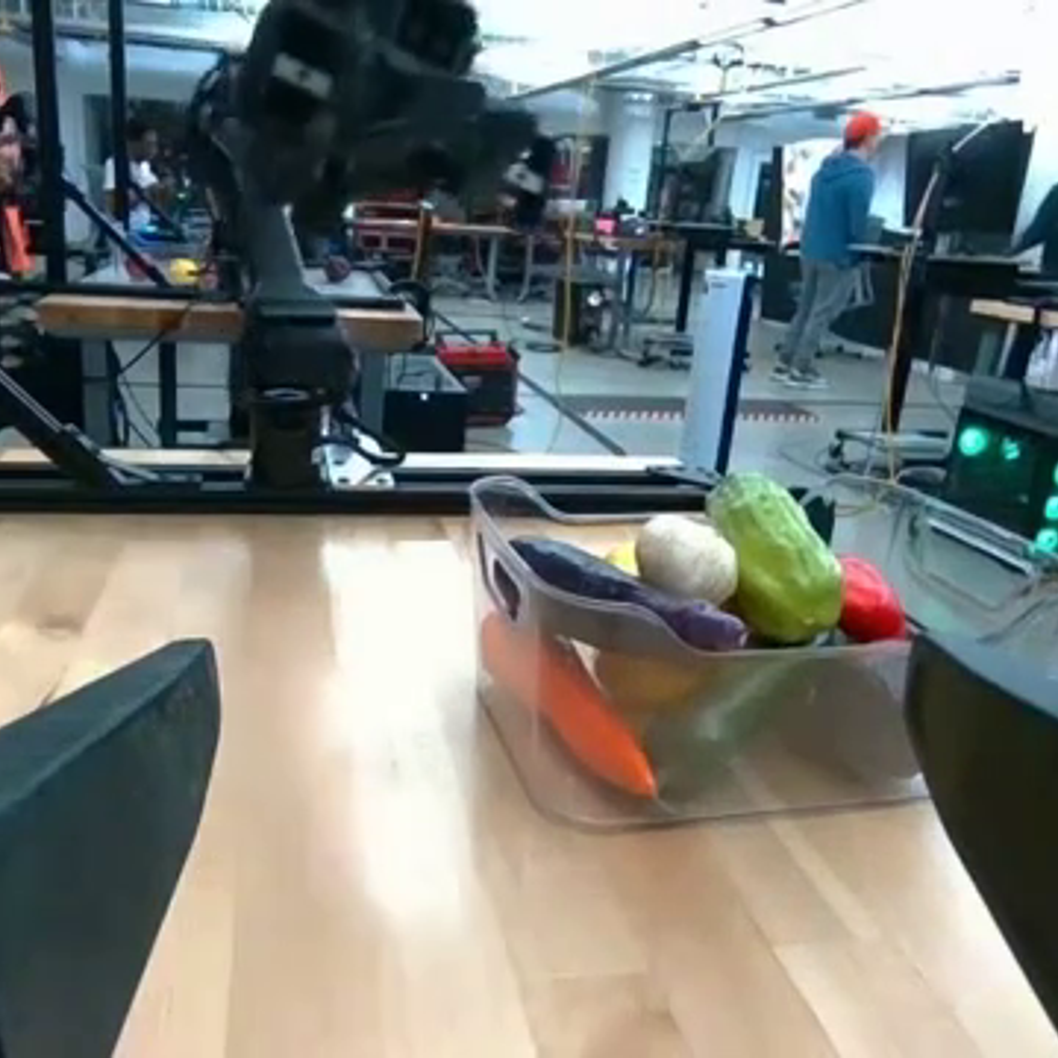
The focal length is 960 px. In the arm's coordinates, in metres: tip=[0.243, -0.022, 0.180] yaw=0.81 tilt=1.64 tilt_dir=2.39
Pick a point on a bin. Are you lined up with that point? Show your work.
Bin: pixel (1003, 565)
Spot straight below the gripper: below the picture
Gap right in the picture ≈ 0.264 m
Gap up in the picture ≈ 0.341 m
Picture right, in the arm's axes = (cos(yaw), sin(yaw)) = (cos(0.81), sin(0.81)) = (0.689, 0.724)
Picture up, in the arm's axes = (-sin(yaw), cos(yaw)) = (-0.724, 0.689)
Move = gap right · picture right + gap up · picture up = 0.264 · (0.689, 0.724) + 0.341 · (-0.724, 0.689) = (-0.065, 0.426) m
Target = tip + move = (0.243, -0.022) + (-0.065, 0.426) = (0.178, 0.404) m
Length of the move = √((-0.065)² + 0.426²) = 0.431 m
Lined up (within 0.02 m)? 0.431 ≥ 0.02, so no
